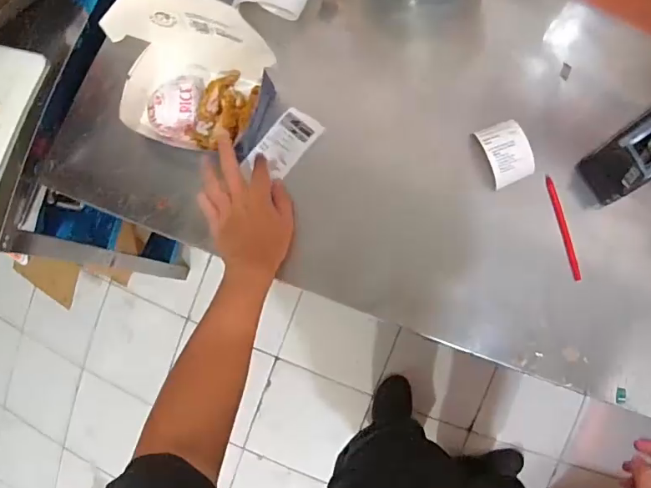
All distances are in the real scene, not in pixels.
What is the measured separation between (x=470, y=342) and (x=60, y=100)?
0.717m

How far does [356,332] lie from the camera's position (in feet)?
4.898

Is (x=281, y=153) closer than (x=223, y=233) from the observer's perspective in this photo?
No

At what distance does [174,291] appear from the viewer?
149.9 cm

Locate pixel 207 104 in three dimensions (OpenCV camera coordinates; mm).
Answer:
(-155, -181, 641)

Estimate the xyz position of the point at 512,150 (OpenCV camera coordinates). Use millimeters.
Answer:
(225, -117, 592)

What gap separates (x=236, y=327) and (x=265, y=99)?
0.309 m

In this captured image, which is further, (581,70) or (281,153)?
(581,70)

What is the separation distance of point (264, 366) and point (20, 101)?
1.000 m

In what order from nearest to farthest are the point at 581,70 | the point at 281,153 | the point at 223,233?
the point at 223,233, the point at 281,153, the point at 581,70

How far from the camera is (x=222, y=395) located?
0.497 metres

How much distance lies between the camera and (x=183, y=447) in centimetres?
44.0

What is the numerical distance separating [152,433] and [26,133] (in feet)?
1.799

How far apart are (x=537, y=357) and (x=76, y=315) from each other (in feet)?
4.732

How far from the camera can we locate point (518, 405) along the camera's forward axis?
139.4cm

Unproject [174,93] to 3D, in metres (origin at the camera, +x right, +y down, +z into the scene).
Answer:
(-0.198, -0.197, 0.633)

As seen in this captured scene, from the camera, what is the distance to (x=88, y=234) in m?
1.046

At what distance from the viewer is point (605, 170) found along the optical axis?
58.0 cm

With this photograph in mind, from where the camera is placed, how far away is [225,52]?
680 mm

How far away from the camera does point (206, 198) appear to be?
595 mm

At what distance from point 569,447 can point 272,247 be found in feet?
4.055

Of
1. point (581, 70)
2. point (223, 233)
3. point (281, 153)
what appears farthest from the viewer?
point (581, 70)
